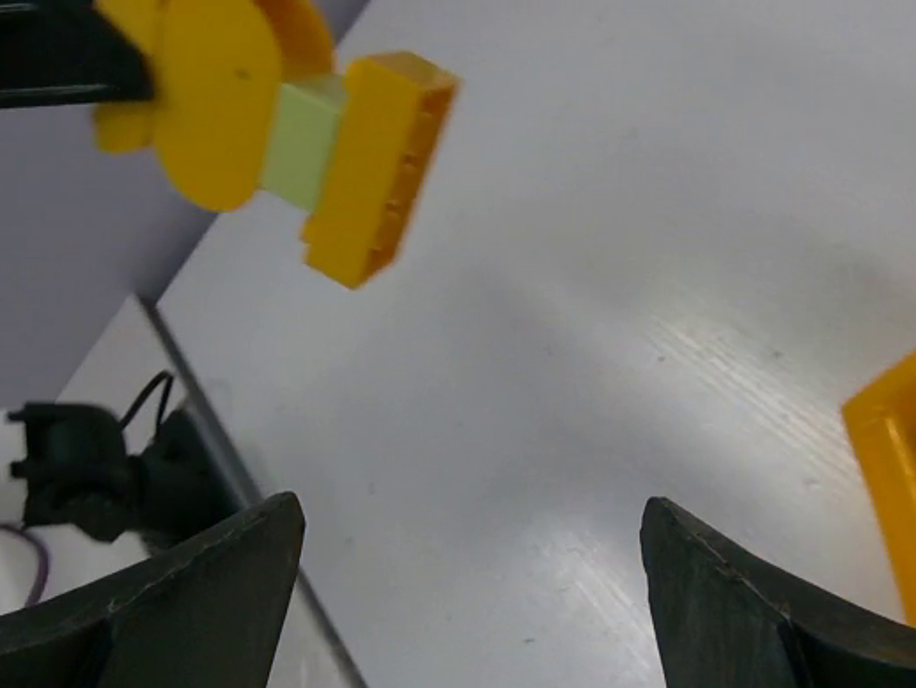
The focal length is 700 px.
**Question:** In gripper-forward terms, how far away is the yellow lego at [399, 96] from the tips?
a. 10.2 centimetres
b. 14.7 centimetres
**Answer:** a

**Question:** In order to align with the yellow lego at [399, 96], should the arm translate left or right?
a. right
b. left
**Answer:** b

